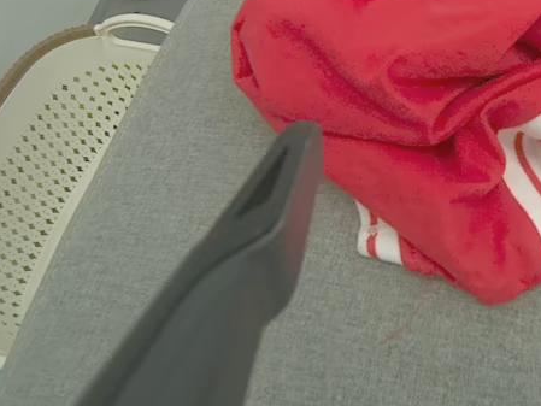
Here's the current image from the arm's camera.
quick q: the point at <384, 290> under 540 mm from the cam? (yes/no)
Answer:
yes
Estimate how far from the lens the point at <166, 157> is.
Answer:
roughly 292 mm
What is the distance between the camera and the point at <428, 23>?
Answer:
roughly 196 mm
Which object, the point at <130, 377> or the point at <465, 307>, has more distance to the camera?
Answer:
the point at <465, 307>
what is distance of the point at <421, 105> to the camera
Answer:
roughly 198 mm
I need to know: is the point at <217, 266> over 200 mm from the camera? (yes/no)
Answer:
no
